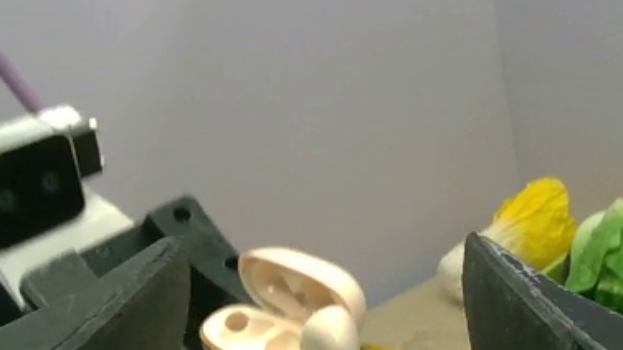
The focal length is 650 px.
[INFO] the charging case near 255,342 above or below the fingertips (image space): below
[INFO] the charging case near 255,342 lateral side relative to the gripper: left
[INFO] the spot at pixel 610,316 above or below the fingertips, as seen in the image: below
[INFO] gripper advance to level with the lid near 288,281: 22 mm
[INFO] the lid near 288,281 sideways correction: left by 11 mm
